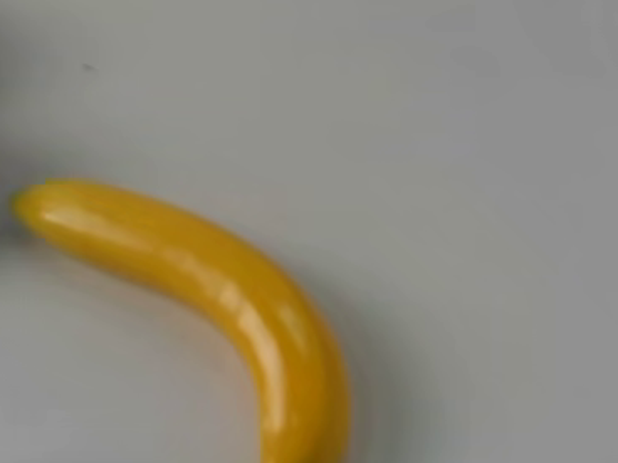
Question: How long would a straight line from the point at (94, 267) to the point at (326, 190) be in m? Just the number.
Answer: 0.111

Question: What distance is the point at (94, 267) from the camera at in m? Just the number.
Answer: 0.445

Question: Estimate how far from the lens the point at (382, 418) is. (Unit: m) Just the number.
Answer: 0.405

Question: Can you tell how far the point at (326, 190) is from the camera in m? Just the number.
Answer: 0.470

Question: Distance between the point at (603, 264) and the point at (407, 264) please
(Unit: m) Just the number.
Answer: 0.084

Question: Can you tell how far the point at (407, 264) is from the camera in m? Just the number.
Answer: 0.447

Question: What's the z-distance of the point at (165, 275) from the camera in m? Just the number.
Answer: 0.419

